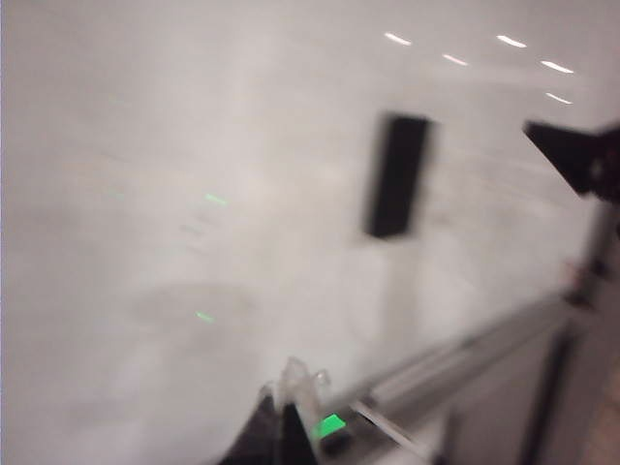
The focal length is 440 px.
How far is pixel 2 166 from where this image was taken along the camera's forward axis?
22.4 cm

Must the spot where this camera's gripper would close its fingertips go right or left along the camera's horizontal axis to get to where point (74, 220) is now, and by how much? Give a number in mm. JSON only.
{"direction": "left", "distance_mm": 132}

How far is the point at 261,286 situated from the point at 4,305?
178mm

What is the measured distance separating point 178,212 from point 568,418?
1320 mm

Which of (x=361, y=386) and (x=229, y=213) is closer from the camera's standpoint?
(x=229, y=213)

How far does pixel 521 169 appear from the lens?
618mm

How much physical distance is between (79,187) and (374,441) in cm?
42.3

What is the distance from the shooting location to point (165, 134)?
273mm

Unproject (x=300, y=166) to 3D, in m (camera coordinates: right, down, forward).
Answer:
(-0.014, -0.055, 0.354)

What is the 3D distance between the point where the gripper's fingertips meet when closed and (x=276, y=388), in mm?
352

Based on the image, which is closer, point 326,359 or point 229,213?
point 229,213

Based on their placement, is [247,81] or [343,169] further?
[343,169]

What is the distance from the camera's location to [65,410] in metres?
0.29

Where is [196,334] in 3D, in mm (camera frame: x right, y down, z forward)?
(-95, 78, 342)

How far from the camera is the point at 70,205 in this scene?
0.824 ft

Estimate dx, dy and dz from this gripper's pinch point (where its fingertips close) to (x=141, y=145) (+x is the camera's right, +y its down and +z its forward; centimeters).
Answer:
(-9.7, -9.1, 17.1)

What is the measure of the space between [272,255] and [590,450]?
160.1 cm

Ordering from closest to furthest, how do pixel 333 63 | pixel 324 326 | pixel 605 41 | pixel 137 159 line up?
pixel 137 159 < pixel 333 63 < pixel 324 326 < pixel 605 41

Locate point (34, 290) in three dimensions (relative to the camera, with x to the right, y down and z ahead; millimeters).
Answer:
(-163, 32, 253)

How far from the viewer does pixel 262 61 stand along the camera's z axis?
0.30m

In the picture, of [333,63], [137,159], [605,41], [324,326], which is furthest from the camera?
[605,41]

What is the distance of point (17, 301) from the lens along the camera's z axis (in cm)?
24.9

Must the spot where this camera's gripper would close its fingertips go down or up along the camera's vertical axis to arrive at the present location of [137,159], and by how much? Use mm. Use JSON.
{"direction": "up", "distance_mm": 83}

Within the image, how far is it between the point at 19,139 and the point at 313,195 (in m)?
0.21

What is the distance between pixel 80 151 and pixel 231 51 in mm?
111

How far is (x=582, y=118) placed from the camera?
695 mm

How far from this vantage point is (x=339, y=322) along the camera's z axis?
1.516 feet
